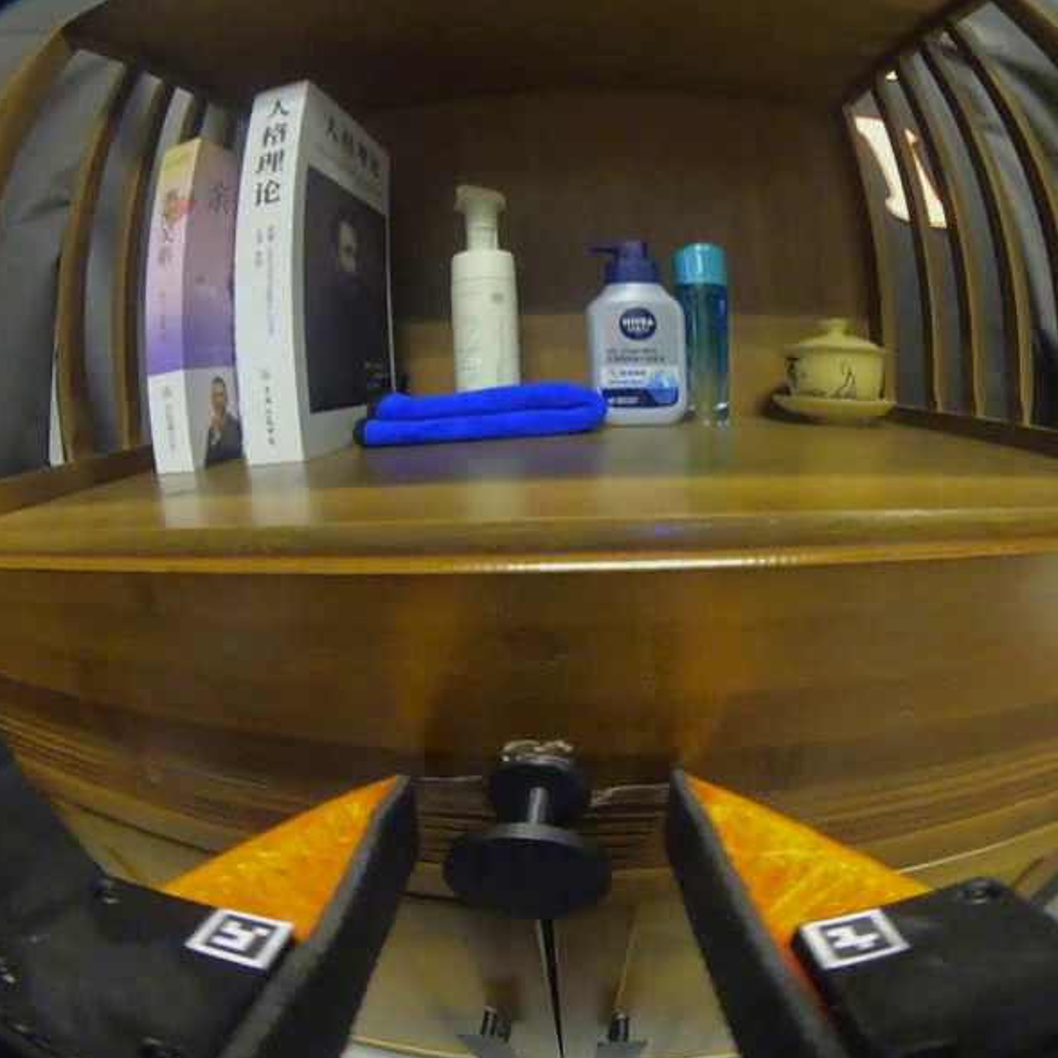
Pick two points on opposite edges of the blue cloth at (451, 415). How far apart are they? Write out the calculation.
True span ≈ 13.1 cm
Endpoints: (366, 421), (605, 405)
Span in pixels = √((605 - 366)² + (421 - 405)²) = 240 px
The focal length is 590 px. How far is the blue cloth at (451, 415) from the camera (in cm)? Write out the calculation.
Distance from the camera = focal length × true span / span in pixels = 590 × 13.1 / 240 = 32.2 cm
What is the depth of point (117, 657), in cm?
15.3
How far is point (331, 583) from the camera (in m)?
0.141
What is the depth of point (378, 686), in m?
0.149
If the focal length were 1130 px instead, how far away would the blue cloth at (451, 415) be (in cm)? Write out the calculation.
Distance from the camera = focal length × true span / span in pixels = 1130 × 13.1 / 240 = 61.7 cm
